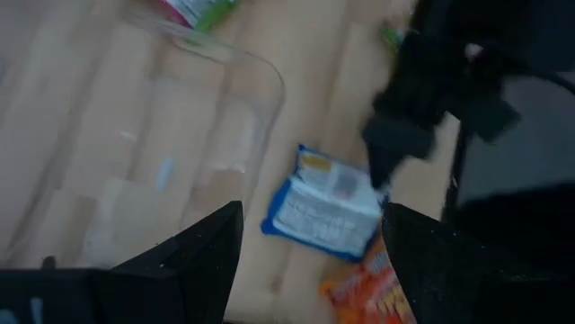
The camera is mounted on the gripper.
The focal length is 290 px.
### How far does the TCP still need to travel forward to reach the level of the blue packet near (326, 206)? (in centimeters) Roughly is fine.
21

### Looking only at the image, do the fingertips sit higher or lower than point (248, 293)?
higher

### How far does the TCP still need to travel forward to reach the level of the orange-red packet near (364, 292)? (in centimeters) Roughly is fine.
18

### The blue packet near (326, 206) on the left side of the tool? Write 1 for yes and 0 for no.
0

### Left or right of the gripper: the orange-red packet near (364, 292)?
right

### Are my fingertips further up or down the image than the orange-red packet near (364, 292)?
up

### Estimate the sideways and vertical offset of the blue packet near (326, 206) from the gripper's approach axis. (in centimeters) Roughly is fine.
right 3; down 11

